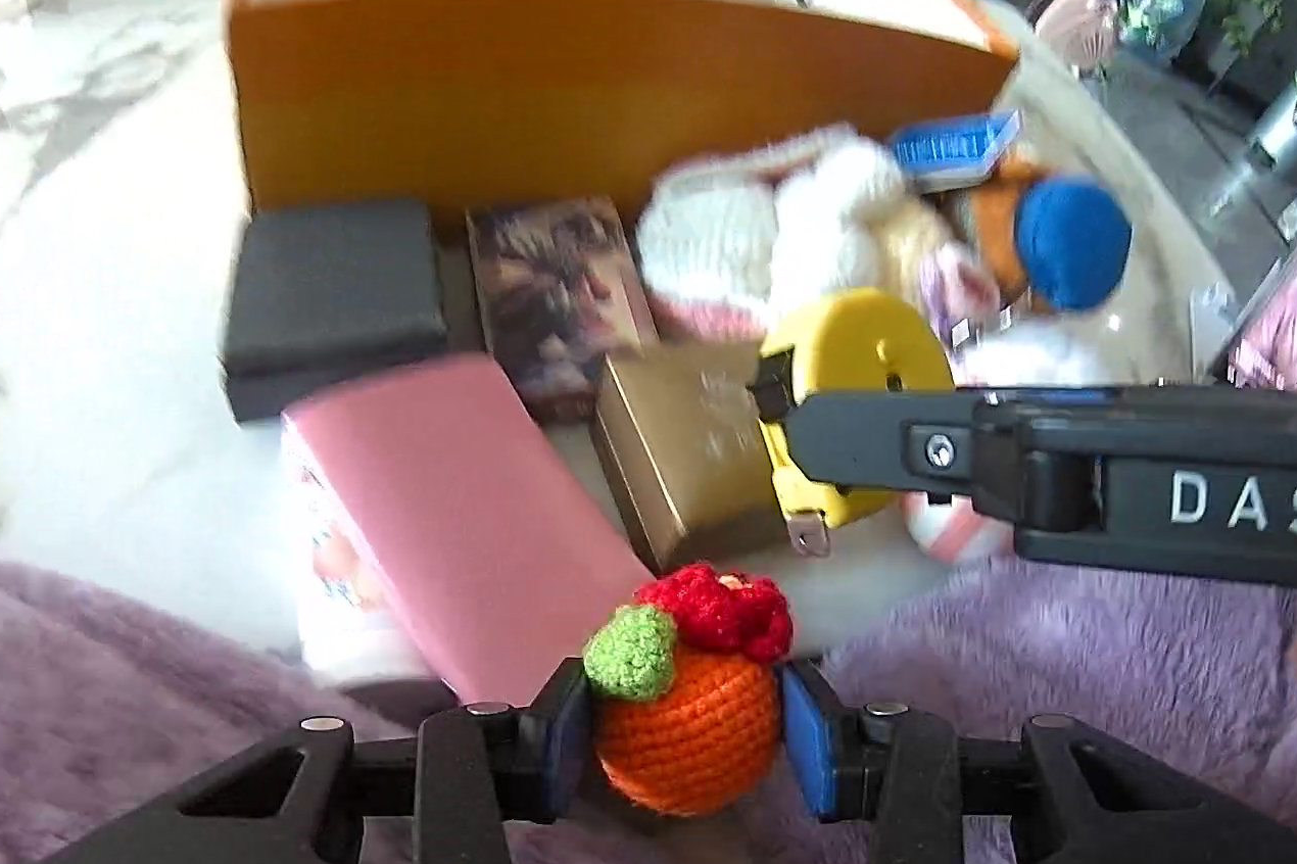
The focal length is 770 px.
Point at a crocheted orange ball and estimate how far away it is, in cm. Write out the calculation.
Position in the image: (691, 750)
Endpoints: (617, 789), (772, 674)
Apparent size = √((772 − 617)² + (789 − 674)²) = 193 px
Real size ≈ 3.5 cm
Distance = focal length × real size ÷ apparent size = 770 × 3.5 ÷ 193 = 14.0 cm
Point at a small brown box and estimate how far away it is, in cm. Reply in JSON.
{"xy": [675, 423], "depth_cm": 22.7}
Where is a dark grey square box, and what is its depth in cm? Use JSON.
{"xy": [334, 289], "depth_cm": 21.4}
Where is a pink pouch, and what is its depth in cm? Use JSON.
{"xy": [498, 566], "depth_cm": 18.5}
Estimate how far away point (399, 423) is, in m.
0.197
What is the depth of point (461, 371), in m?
0.212
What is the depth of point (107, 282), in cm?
23.2
